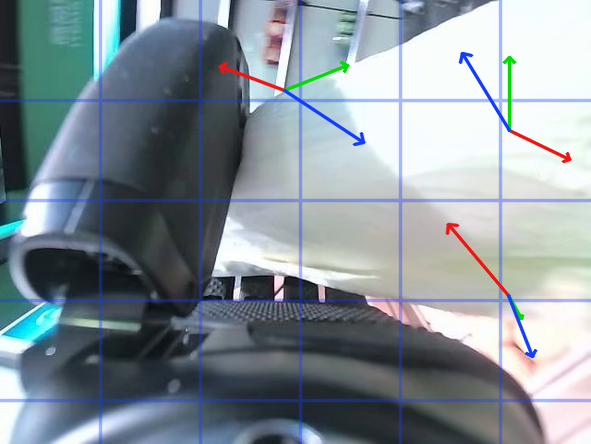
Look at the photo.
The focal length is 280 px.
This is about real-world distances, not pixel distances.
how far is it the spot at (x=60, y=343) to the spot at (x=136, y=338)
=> 1.3 cm
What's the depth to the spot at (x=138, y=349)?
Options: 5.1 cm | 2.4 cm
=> 5.1 cm
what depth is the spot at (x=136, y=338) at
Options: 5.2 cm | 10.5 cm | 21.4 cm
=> 5.2 cm
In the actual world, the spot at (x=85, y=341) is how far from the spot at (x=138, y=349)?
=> 0.9 cm
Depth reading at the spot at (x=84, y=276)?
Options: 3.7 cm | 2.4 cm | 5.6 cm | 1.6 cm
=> 5.6 cm
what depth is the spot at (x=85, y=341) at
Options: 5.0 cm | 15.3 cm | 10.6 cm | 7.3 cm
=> 5.0 cm
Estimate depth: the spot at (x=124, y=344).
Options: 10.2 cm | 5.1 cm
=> 5.1 cm
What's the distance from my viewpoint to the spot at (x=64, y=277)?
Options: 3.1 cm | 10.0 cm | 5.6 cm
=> 5.6 cm
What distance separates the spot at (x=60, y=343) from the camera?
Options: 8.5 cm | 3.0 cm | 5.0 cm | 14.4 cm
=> 5.0 cm
